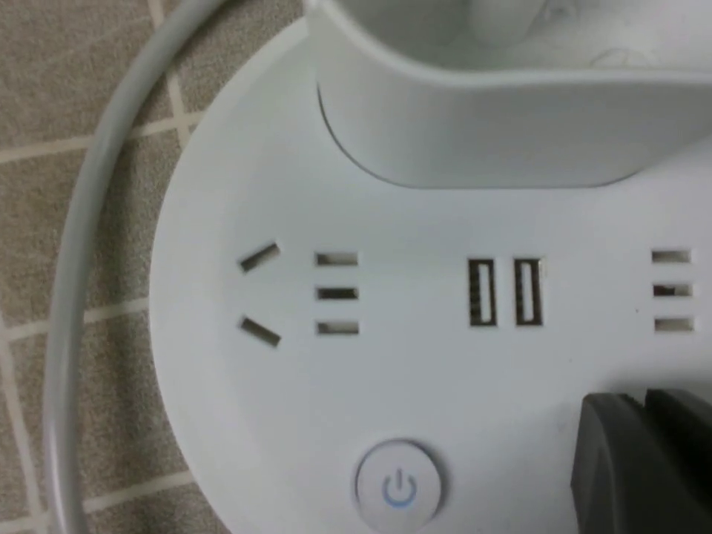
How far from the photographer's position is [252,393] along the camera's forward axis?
12.3 cm

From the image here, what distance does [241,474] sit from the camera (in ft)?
0.403

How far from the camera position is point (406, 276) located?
0.124 m

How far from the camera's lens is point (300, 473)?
0.122m

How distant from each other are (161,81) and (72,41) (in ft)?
0.072

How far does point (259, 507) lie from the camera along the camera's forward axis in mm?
122

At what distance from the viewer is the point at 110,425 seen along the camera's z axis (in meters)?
0.151

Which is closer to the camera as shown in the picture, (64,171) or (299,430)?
(299,430)

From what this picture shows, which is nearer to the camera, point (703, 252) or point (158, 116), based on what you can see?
point (703, 252)

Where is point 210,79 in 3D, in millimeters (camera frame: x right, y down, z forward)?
(-33, -43, 157)

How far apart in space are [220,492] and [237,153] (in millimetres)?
63

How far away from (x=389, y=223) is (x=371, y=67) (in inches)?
2.08

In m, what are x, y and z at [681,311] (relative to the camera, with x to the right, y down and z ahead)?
(0.061, 0.008, 0.125)

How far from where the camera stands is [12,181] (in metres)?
0.155

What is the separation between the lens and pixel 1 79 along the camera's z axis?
0.157 m

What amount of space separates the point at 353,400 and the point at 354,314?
0.051 feet

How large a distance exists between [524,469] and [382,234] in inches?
1.99

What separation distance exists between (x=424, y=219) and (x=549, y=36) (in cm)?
4.7

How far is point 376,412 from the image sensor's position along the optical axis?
122 mm

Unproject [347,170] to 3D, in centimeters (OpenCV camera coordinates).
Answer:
(-0.2, -1.8, 12.6)

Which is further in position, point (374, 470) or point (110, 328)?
point (110, 328)
